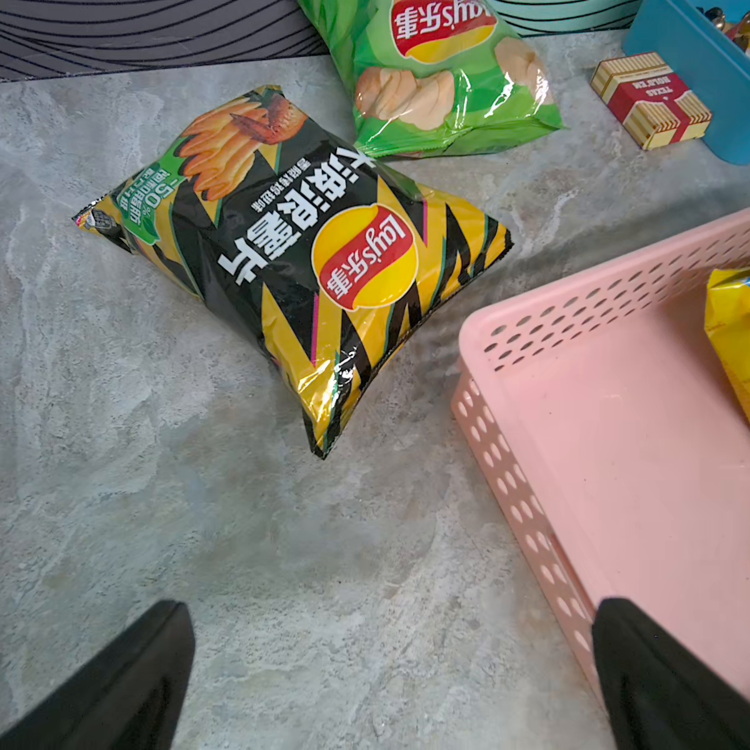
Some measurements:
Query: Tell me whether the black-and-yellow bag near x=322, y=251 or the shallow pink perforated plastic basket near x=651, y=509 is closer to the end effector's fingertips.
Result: black-and-yellow bag
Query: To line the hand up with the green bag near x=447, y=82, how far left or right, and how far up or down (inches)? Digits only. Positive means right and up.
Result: [1.5, 5.1]
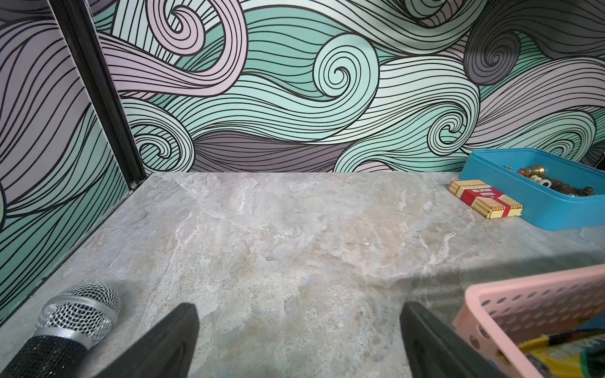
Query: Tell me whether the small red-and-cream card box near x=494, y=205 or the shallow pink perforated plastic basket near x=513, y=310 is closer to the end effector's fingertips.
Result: shallow pink perforated plastic basket
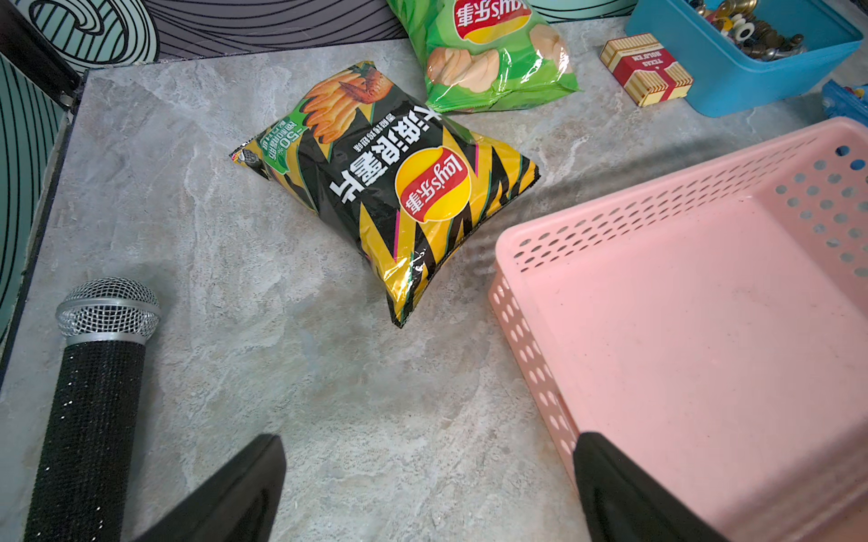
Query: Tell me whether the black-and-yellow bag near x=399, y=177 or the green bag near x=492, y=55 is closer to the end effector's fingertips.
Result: black-and-yellow bag
